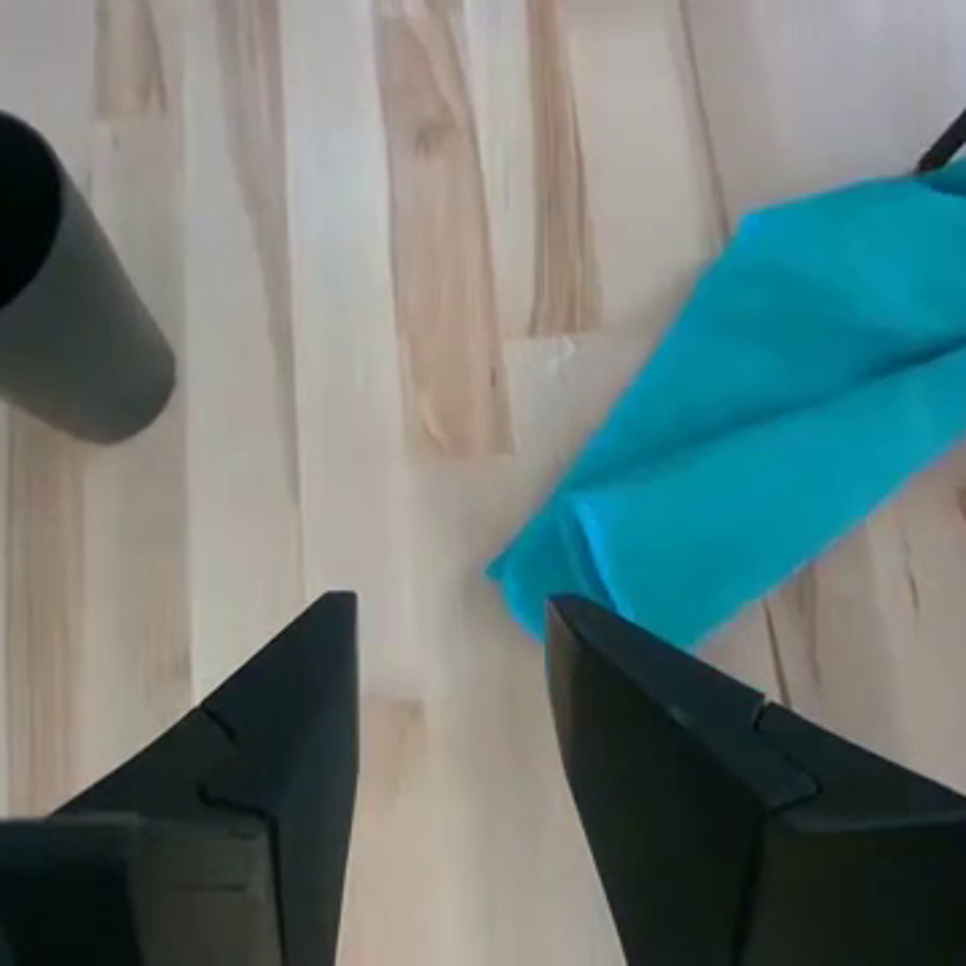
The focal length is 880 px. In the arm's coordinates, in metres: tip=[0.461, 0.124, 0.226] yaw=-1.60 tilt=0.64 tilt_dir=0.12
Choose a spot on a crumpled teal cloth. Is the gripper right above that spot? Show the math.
Crumpled teal cloth: at (854, 363)
Where the gripper would land: (488, 695)
Error right in the picture ~ 0.144 m
Error up in the picture ~ 0.123 m
Picture right, in the arm's axes = (cos(yaw), sin(yaw)) = (cos(-1.60), sin(-1.60)) = (-0.029, -1.000)
Picture up, in the arm's axes = (-sin(yaw), cos(yaw)) = (1.000, -0.029)
Move = error right * picture right + error up * picture up = 0.144 * (-0.029, -1.000) + 0.123 * (1.000, -0.029) = (0.119, -0.148) m
New position = tip + move = (0.461, 0.124) + (0.119, -0.148) = (0.580, -0.024) m
Length of the move = sqrt(0.119**2 + (-0.148)**2) = 0.190 m
Lined up (within 0.02 m)? 0.190 >= 0.02, so no
